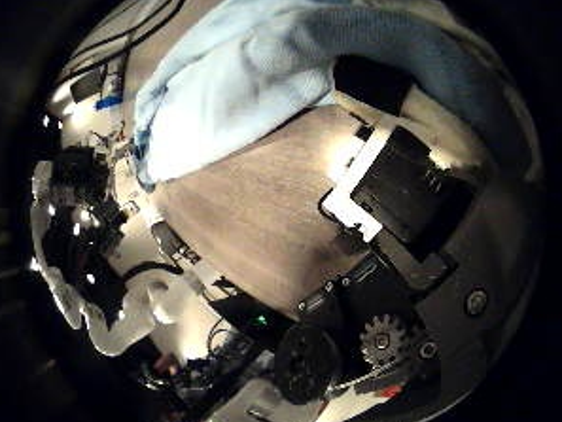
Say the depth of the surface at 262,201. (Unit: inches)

4.9

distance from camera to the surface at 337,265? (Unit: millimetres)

114

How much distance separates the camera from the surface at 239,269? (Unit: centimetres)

24.1

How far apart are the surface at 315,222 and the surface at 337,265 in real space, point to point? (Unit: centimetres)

4.7

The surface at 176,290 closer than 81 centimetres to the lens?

Yep

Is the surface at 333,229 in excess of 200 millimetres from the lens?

Nope

